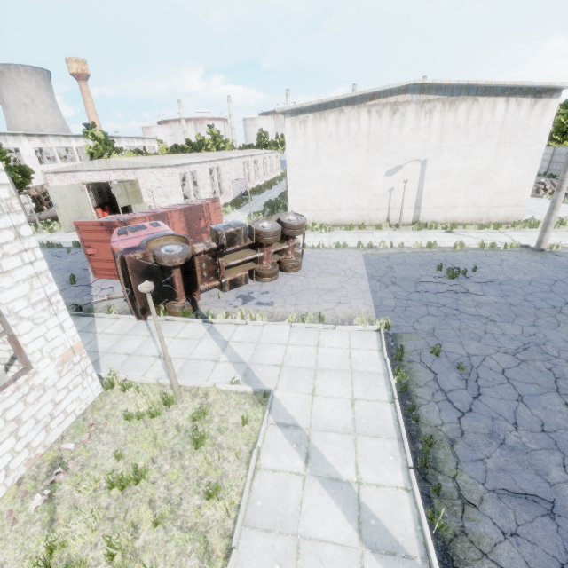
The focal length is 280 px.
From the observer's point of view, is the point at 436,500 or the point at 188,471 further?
the point at 188,471

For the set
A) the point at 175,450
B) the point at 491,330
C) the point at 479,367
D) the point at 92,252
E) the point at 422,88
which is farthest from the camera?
the point at 422,88

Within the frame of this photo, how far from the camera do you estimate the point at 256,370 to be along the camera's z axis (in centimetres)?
830

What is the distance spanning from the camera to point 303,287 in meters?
12.9

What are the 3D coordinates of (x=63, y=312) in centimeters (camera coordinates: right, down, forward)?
(-521, 68, 671)

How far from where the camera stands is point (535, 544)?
4.46 m

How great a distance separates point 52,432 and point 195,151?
67.6 m

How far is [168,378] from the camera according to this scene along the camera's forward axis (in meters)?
8.21

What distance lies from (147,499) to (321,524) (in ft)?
10.7

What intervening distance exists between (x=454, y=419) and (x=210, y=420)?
5694mm

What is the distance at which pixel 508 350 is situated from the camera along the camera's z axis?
8.48 metres

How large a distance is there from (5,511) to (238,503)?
437 cm

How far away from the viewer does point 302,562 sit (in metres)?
4.42

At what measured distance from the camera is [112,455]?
6.18 metres

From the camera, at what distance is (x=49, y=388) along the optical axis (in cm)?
642

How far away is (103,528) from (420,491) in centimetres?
569

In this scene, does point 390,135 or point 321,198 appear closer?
point 390,135

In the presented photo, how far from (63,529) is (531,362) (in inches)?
449

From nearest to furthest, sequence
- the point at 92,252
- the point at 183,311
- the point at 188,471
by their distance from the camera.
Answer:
1. the point at 188,471
2. the point at 183,311
3. the point at 92,252

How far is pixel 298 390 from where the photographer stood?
7547 millimetres

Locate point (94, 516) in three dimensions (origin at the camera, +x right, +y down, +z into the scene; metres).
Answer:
(-3.38, 4.13, 5.06)

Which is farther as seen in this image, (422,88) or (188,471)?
(422,88)

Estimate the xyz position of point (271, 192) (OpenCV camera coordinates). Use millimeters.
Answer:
(-1876, -13392, 41406)
